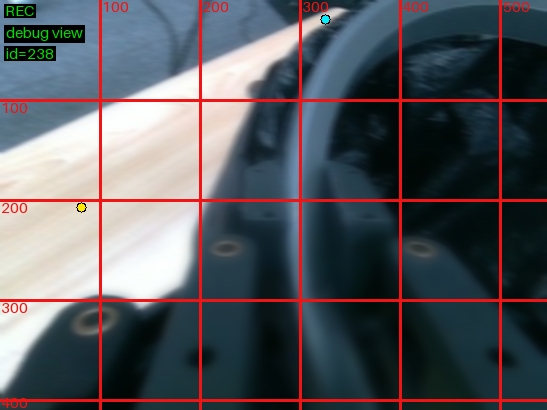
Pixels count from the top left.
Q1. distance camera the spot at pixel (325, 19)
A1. roughly 603 mm

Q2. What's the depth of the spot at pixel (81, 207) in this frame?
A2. roughly 386 mm

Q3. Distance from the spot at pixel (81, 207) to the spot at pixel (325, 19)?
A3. roughly 471 mm

